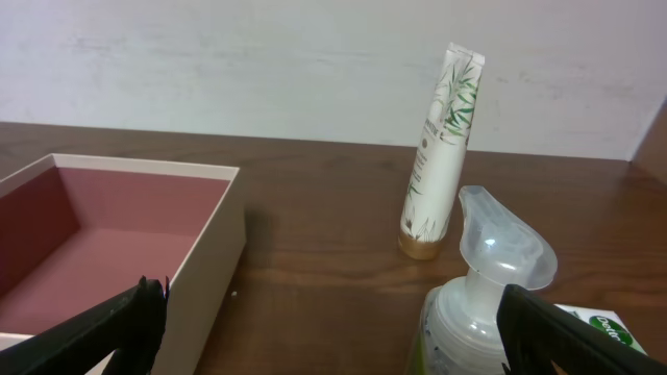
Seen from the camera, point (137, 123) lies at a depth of 620 mm.
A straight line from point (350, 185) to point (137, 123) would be 424 mm long.
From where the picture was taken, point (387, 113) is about 587 mm away.
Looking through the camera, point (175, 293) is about 200 mm away.
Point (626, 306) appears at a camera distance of 321 mm.
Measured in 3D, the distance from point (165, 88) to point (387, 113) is 387 mm.
